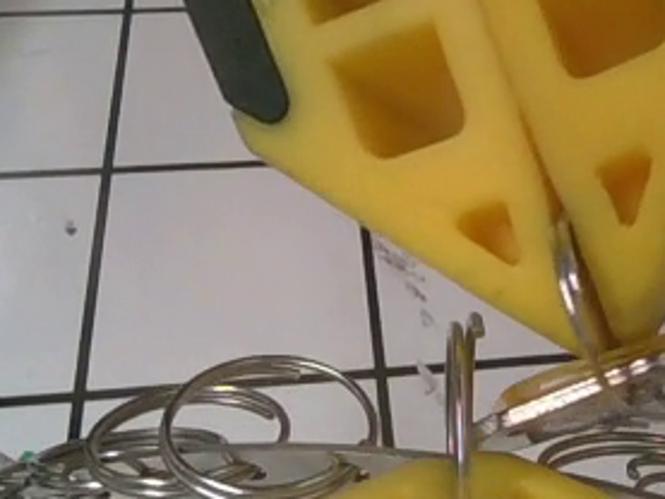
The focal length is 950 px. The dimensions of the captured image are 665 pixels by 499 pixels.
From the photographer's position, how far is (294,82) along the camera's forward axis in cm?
8.5

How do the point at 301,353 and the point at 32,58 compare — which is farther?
the point at 32,58

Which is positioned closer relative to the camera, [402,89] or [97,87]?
[402,89]

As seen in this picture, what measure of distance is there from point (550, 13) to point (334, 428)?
0.253m

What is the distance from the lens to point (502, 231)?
0.085 metres

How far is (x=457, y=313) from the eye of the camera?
34.5 cm

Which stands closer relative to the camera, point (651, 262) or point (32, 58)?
point (651, 262)

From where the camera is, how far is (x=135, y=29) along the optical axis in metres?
0.440

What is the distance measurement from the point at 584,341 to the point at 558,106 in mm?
21

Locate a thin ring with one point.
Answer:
(462, 382)

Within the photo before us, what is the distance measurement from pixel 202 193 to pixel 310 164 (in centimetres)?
29.8

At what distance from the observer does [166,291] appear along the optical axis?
35.3cm

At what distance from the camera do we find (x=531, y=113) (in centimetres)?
7.9

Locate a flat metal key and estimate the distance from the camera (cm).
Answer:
[613,382], 8.2 cm

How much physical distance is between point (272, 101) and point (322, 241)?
0.280 metres

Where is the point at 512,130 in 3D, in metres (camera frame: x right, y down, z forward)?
(0.016, -0.010, 0.080)

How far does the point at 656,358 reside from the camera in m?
0.081

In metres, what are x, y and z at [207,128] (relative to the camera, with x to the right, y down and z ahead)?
(-0.051, -0.051, 0.402)

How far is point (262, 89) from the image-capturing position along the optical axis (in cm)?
8.7
